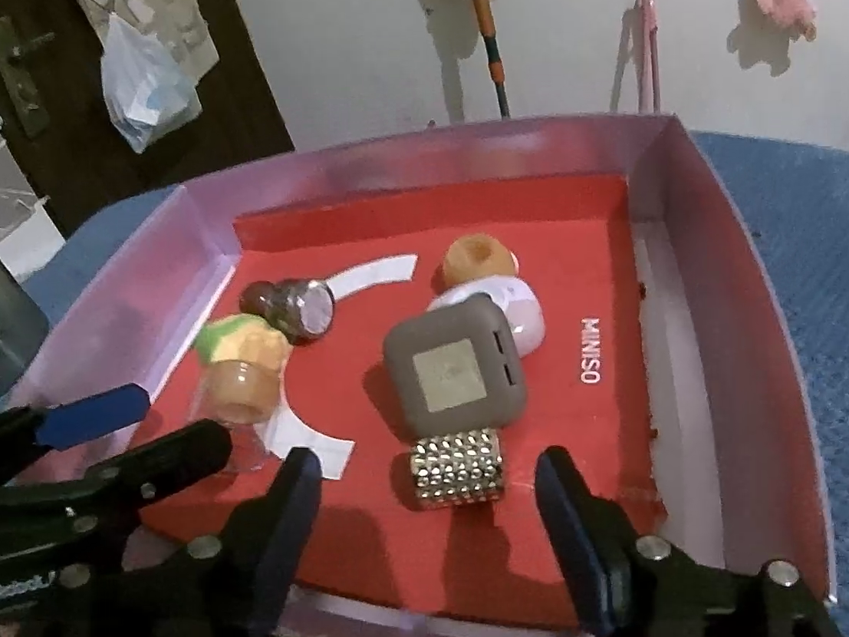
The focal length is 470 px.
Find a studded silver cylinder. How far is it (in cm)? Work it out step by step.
Position in the image: (456, 467)
Endpoints: (412, 476), (502, 462)
Size in pixels = sqrt((502 - 412)^2 + (476 - 462)^2) = 91 px
Physical size ≈ 3.0 cm
Distance = focal length * physical size / size in pixels = 470 * 3.0 / 91 = 15.5 cm
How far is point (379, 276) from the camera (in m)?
0.26
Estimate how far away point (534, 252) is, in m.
0.24
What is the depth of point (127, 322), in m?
0.25
